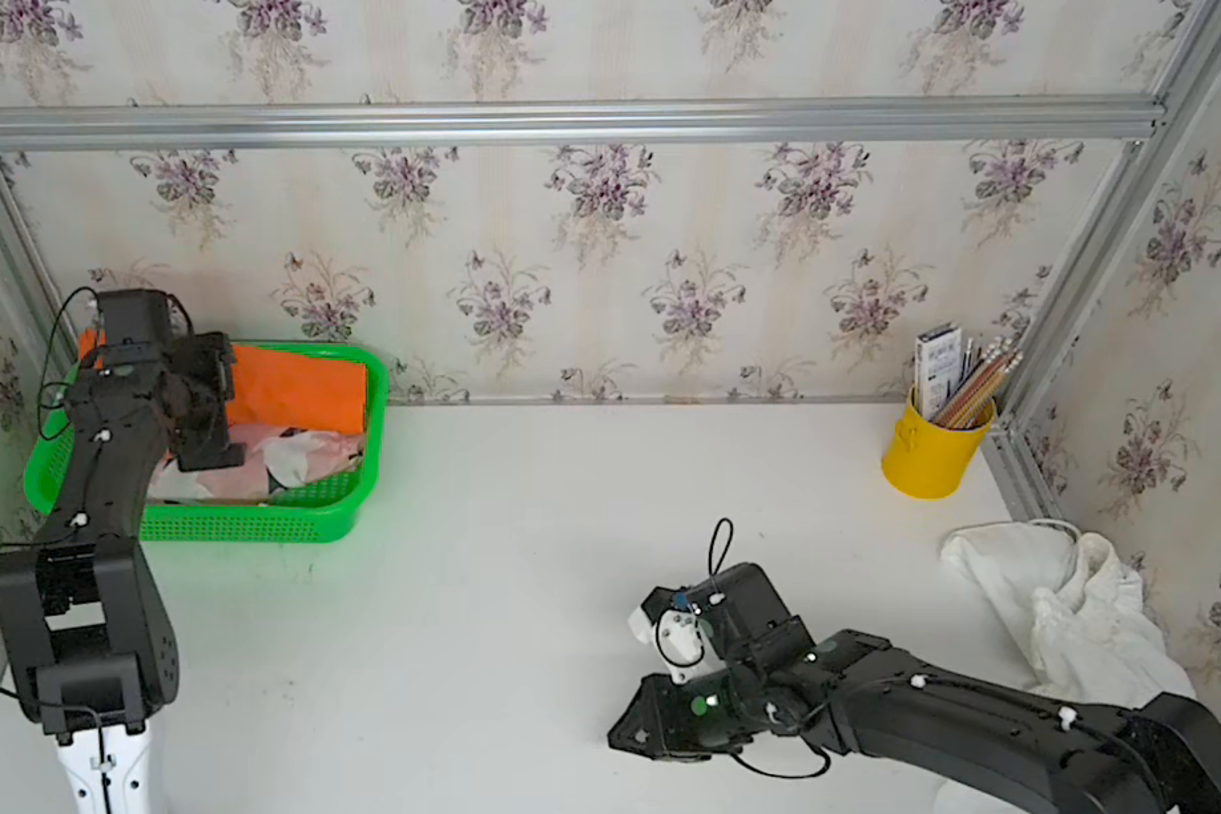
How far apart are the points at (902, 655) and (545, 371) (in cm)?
68.0
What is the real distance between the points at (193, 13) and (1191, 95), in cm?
95.5
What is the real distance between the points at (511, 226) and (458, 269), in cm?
8.5
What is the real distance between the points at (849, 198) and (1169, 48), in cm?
31.4
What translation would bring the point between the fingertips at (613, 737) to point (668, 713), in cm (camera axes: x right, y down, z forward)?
3.6, -4.2, -9.1
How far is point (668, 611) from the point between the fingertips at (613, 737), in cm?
13.4
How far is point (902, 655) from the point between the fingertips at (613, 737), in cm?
31.0
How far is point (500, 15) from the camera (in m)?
0.92
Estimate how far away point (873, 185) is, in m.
1.06
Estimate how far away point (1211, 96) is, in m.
0.94
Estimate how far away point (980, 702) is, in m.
0.57
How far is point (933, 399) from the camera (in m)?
1.10
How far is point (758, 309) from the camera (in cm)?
117.7
